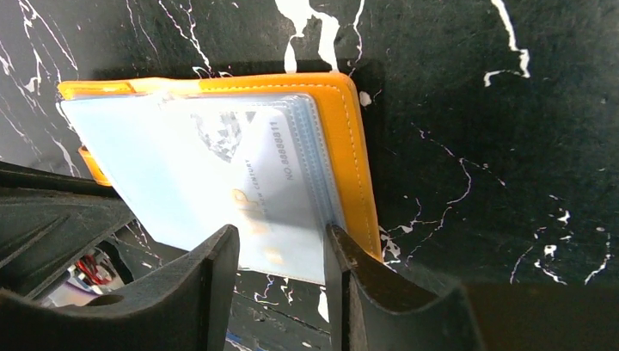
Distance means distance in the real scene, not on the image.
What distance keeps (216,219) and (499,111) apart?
0.129 metres

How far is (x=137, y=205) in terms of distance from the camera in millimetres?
199

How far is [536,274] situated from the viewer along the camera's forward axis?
12.2 centimetres

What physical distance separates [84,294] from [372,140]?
1.434ft

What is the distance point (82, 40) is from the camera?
0.168m

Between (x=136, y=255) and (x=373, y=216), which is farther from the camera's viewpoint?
(x=136, y=255)

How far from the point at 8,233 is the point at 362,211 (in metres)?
0.173

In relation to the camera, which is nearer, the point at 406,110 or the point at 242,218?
the point at 406,110

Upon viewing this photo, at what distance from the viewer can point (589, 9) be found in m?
0.080

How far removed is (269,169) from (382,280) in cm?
6.8

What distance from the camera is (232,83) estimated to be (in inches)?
5.05

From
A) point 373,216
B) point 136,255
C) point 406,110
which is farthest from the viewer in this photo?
point 136,255

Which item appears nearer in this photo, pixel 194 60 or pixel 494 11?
pixel 494 11

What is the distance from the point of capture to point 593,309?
0.109ft

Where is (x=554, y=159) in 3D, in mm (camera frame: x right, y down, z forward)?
(65, -4, 100)

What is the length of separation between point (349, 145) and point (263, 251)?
80 millimetres

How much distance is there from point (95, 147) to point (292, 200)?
0.105 meters

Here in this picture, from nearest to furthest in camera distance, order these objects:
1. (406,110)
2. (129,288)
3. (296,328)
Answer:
(129,288), (406,110), (296,328)

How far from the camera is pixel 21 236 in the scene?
180 millimetres

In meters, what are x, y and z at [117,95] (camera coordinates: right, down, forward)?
(-0.081, -0.034, 0.156)

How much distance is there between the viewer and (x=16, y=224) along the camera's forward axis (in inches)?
6.96

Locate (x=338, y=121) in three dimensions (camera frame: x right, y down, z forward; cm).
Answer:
(0.9, -1.7, 11.8)

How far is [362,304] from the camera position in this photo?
0.071 meters
